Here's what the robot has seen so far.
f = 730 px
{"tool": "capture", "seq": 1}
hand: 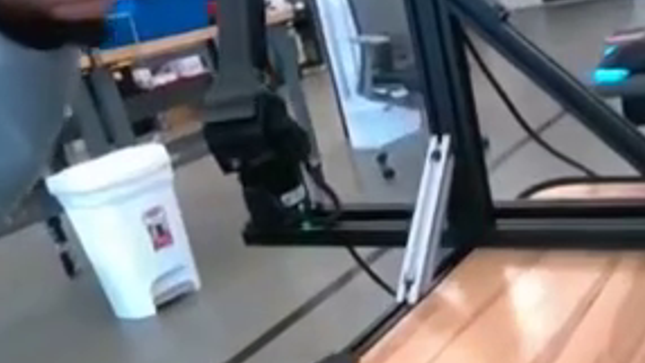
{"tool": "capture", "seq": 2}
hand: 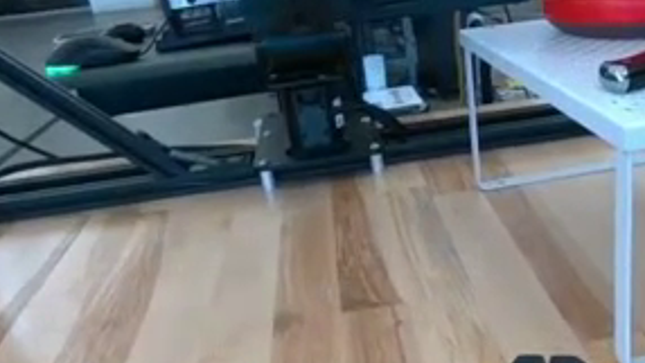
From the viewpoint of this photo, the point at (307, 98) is 0.73 meters away.
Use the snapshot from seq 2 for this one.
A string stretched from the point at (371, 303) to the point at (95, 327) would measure 0.19 meters.
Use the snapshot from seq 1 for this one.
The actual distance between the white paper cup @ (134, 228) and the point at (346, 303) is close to 0.89 meters.
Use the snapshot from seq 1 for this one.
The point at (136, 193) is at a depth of 3.04 meters.
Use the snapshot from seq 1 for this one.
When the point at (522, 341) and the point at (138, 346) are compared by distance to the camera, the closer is the point at (522, 341).
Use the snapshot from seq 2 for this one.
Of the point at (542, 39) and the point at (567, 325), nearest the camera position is the point at (567, 325).
